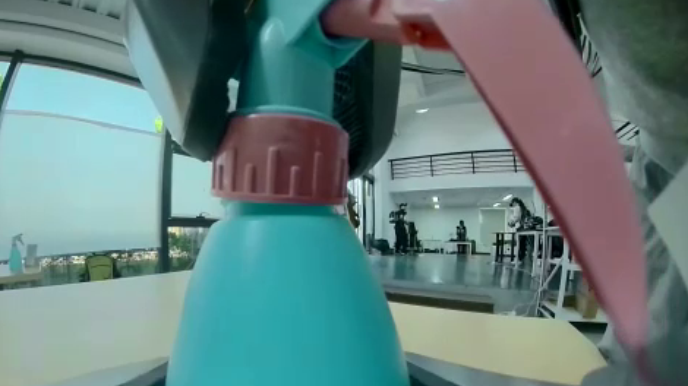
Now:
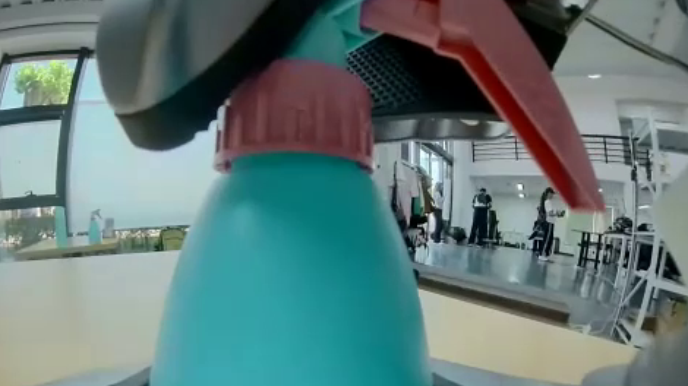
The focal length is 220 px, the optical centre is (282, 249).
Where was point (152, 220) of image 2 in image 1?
[76, 245]
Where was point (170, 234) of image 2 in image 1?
[97, 261]
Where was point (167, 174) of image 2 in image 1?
[94, 196]
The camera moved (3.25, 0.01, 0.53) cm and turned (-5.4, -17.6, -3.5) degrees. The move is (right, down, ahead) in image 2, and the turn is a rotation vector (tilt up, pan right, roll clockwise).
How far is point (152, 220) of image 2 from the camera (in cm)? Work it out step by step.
In image 1: (76, 245)
Lens distortion: too large to triangulate
Depth ≈ 212.3 cm
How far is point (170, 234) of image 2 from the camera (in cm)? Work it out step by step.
In image 1: (97, 261)
Lens distortion: too large to triangulate
Depth ≈ 198.3 cm
